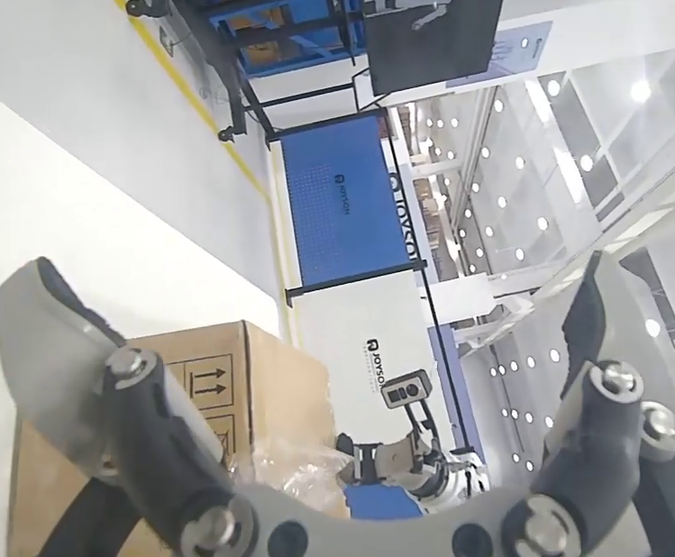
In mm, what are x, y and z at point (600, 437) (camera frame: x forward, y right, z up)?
(69, 44, -27)

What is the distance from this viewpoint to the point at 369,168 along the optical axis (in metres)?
3.598

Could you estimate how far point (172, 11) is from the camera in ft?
7.370

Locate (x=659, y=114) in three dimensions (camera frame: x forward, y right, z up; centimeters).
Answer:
(412.8, 347.1, 176.2)

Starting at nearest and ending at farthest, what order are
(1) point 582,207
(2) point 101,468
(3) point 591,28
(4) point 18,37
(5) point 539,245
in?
(2) point 101,468 < (4) point 18,37 < (3) point 591,28 < (1) point 582,207 < (5) point 539,245

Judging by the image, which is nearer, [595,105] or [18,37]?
[18,37]

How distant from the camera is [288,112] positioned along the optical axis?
143.39 inches

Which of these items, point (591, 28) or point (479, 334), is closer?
point (591, 28)

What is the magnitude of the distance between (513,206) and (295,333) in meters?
4.484

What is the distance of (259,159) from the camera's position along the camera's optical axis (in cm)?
344.6

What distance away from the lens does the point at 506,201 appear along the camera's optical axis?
6379 millimetres

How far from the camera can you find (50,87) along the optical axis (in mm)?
1294

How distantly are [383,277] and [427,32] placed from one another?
1729mm

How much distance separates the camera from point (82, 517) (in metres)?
0.083

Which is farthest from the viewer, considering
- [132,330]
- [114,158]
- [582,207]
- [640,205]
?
[582,207]

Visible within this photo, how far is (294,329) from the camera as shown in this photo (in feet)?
11.105

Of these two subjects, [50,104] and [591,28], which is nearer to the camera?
[50,104]

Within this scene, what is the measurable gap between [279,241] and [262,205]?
0.357 meters

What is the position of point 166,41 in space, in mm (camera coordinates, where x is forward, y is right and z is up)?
(2138, -866, 1186)

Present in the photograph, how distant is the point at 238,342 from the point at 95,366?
0.218m

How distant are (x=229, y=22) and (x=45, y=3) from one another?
142.5 centimetres

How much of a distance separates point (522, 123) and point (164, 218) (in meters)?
5.393

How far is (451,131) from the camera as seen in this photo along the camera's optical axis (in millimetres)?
6014
